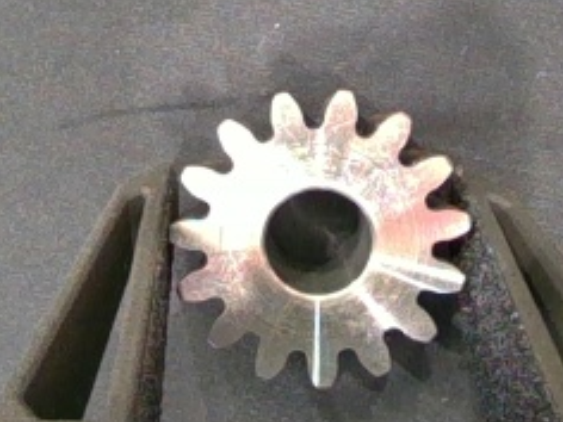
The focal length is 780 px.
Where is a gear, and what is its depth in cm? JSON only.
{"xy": [318, 232], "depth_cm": 12.7}
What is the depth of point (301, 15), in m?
0.130
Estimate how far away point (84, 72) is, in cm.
13.3
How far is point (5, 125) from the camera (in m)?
0.134
